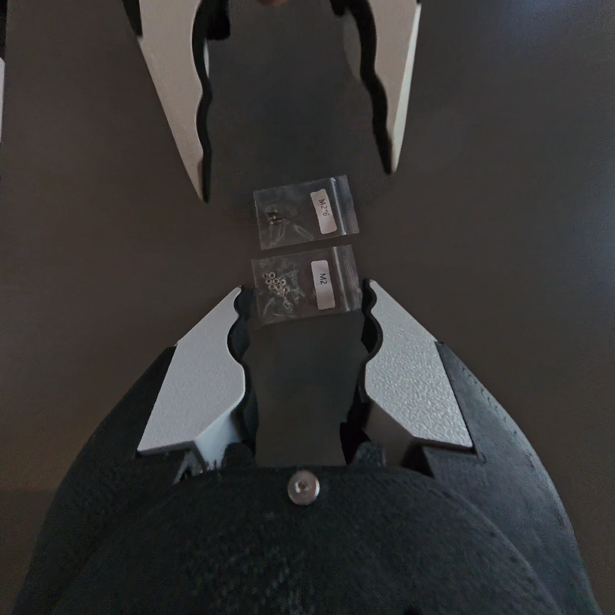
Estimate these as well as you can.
Say the depth of pixel column 129, row 348. (in metres)
0.151
Is it the case that pixel column 35, row 197 lies farther from the camera than pixel column 274, row 494? Answer yes or no.
yes
From this vantage point, how far off is pixel column 368, row 389? (in metres)
0.075
Check: pixel column 281, row 6 nearer than 0.088 m to camera? Answer yes or no.
no
How far does pixel column 242, row 154 lie from the point of view of this shot? (in metres)
0.171
Need depth of pixel column 304, row 115 from the camera. (in metres)
0.174
